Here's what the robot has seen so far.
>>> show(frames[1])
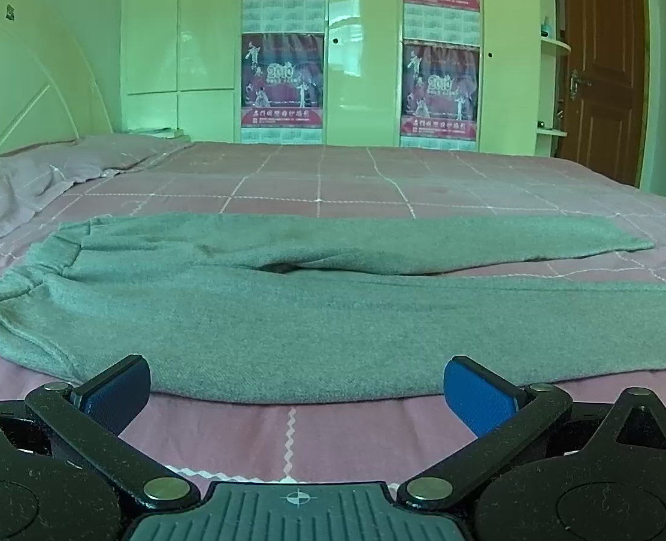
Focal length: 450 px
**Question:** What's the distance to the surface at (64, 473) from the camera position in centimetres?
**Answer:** About 5.8 centimeters

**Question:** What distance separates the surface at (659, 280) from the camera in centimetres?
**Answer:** About 49.3 centimeters

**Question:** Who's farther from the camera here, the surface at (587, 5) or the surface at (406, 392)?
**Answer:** The surface at (587, 5)

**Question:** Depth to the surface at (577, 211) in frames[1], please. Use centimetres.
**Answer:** About 82.1 centimeters

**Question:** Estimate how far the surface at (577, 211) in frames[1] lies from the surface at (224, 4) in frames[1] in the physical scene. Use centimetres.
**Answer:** About 184.7 centimeters

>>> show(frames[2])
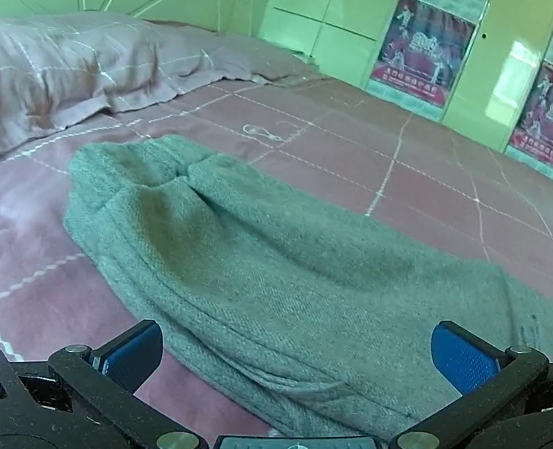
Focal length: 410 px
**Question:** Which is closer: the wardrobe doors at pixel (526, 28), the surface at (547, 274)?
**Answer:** The surface at (547, 274)

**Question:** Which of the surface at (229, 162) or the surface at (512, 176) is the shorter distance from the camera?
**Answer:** The surface at (229, 162)

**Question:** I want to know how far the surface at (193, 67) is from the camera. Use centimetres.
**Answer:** About 74.9 centimeters

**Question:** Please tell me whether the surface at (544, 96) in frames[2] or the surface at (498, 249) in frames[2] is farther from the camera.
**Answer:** The surface at (544, 96) in frames[2]

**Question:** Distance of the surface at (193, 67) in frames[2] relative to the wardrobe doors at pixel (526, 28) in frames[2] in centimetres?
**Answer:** About 173.6 centimeters

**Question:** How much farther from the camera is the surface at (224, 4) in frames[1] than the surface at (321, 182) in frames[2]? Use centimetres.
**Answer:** 136.1 centimeters

